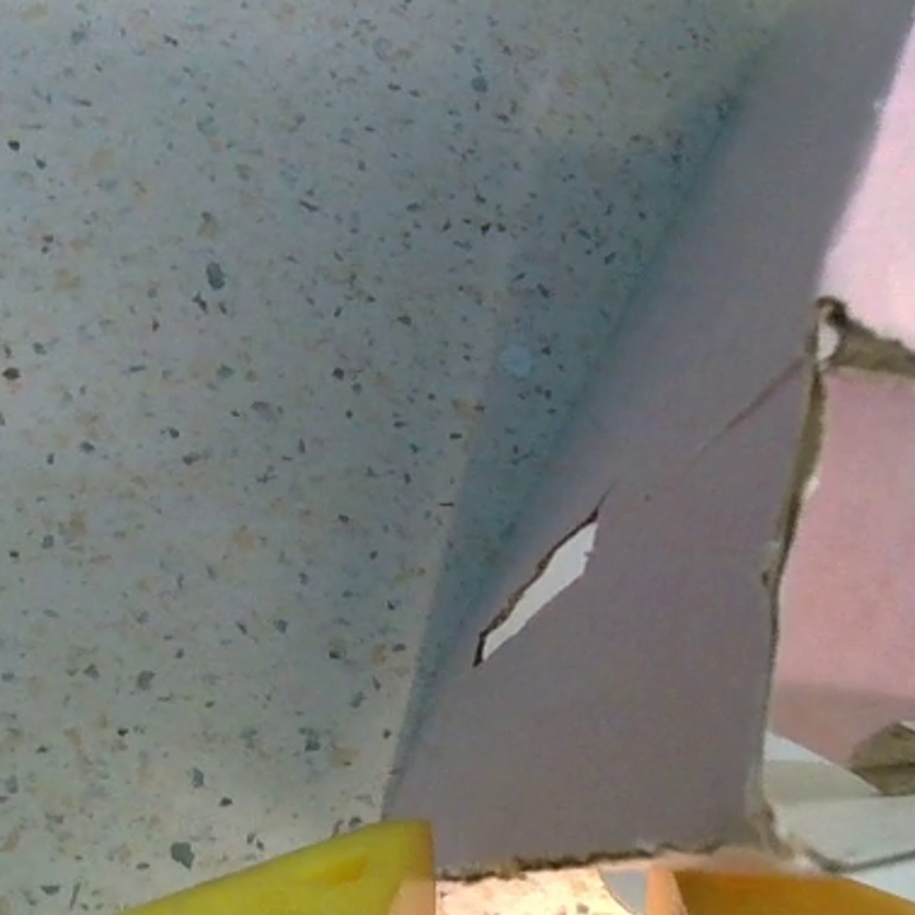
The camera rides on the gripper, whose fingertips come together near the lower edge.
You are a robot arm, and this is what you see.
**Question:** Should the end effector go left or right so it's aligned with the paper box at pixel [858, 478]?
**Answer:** right

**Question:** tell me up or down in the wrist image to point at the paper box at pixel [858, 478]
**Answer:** up

